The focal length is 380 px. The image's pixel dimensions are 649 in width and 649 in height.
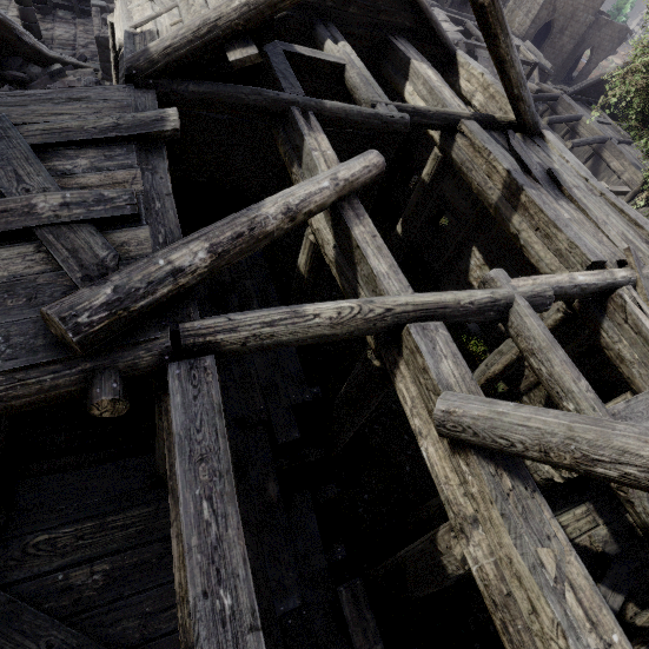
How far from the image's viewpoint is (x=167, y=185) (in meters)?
4.63

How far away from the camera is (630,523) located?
261 inches

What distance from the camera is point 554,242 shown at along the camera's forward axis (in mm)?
6539

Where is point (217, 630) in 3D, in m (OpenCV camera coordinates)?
(-0.66, 1.91, 2.34)

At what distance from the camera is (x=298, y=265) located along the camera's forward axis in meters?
6.67

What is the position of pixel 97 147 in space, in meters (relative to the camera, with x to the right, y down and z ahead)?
(-2.76, -2.15, 4.77)

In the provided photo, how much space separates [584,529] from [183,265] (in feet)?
25.6

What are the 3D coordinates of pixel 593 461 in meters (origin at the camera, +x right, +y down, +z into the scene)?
(1.94, 0.99, 2.62)

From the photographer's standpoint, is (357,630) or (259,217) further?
(357,630)

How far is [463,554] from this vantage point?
11.7 feet

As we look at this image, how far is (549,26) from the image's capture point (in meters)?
40.6

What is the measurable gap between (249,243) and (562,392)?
3.91 metres

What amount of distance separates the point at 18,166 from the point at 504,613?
6.54 m

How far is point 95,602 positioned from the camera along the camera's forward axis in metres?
4.54

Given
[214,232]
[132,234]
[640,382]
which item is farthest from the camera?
[640,382]

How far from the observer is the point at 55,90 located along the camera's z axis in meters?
5.44

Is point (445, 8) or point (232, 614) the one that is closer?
point (232, 614)

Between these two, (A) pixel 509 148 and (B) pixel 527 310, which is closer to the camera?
(B) pixel 527 310

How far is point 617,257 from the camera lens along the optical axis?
651 cm

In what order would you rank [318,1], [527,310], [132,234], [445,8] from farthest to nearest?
1. [445,8]
2. [318,1]
3. [527,310]
4. [132,234]

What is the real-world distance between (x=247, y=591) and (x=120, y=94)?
6268mm

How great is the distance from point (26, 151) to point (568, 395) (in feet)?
22.2

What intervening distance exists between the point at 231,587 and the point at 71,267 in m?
3.07
